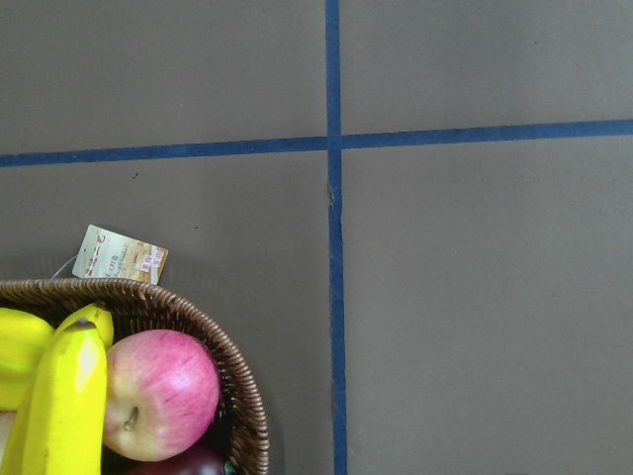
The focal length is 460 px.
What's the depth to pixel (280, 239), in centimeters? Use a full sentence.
From where the picture was taken, pixel (280, 239) is about 34.7 centimeters away.
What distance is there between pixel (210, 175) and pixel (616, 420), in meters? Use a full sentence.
Going straight from pixel (210, 175) to pixel (616, 420) covers 0.340 meters.
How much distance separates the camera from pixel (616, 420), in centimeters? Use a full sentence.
In this image, the depth of pixel (616, 420) is roughly 31.4 centimeters.
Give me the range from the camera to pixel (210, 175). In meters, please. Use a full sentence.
The camera sees pixel (210, 175) at a depth of 0.354 meters.
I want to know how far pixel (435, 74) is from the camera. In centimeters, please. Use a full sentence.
In this image, the depth of pixel (435, 74) is roughly 32.5 centimeters.
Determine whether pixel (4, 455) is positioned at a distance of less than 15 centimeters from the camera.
nope
